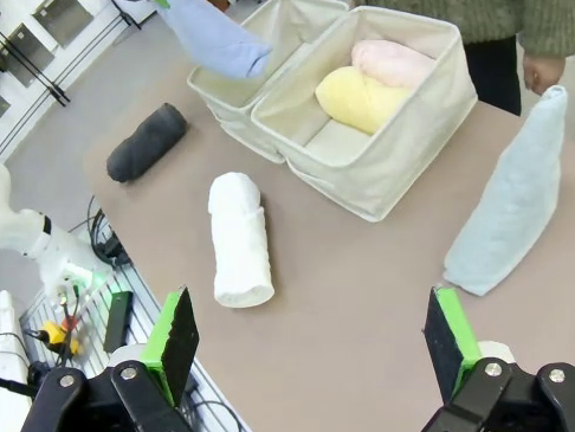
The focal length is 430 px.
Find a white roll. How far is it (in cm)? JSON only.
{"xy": [238, 223], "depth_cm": 62.9}
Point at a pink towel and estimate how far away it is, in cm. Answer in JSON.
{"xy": [388, 60], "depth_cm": 67.3}
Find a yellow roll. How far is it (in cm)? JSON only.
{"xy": [356, 101], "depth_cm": 67.0}
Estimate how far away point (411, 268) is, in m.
0.55
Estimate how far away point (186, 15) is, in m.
0.59
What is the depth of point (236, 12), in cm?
311.9
